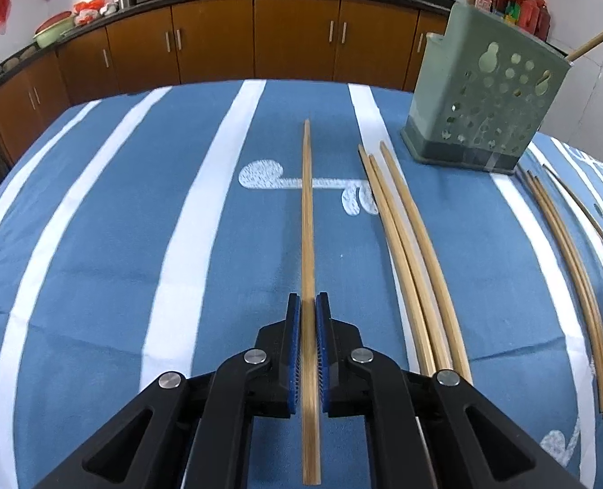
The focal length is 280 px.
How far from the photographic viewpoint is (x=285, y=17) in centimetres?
90.6

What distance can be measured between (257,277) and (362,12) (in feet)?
4.293

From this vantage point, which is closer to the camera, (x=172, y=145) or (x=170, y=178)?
(x=170, y=178)

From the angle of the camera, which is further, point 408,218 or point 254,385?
point 408,218

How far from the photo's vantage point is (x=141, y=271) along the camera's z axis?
0.143 m

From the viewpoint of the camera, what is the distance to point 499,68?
13.4 centimetres

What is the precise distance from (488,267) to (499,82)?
14.3cm

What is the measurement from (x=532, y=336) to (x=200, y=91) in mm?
400

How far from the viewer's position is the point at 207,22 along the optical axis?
34.75 inches

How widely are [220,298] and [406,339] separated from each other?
0.320ft

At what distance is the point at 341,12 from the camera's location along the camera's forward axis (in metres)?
0.891

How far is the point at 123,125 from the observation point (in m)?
0.244

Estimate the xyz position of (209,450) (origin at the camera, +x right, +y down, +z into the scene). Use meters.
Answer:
(-0.019, 0.043, 0.044)

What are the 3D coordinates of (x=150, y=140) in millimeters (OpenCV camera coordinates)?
(-145, -98, 224)

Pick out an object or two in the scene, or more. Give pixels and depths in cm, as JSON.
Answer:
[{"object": "blue tablecloth", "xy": [107, 255], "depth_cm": 14.8}, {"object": "tan bamboo chopstick", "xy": [307, 210], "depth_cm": 16.6}, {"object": "perforated holder", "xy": [484, 98], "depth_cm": 16.0}]

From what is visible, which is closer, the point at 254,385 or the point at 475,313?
the point at 254,385

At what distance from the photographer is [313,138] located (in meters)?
0.228

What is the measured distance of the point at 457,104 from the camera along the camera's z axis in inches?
6.66
